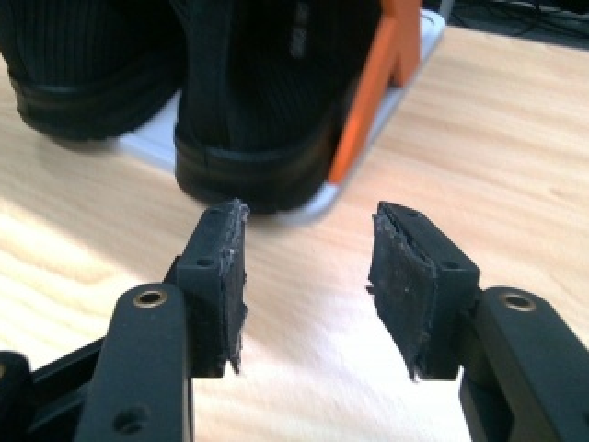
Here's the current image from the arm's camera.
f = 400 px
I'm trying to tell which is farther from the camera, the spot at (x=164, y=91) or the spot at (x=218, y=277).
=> The spot at (x=164, y=91).
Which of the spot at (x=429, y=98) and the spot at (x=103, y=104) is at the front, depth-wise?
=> The spot at (x=103, y=104).
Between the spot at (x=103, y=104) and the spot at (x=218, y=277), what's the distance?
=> 21.6 cm.
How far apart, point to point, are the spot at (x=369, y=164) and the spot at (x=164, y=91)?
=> 15.4 cm.
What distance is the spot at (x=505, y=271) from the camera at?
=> 21.2 cm.
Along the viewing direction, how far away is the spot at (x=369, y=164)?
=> 26.0 cm.
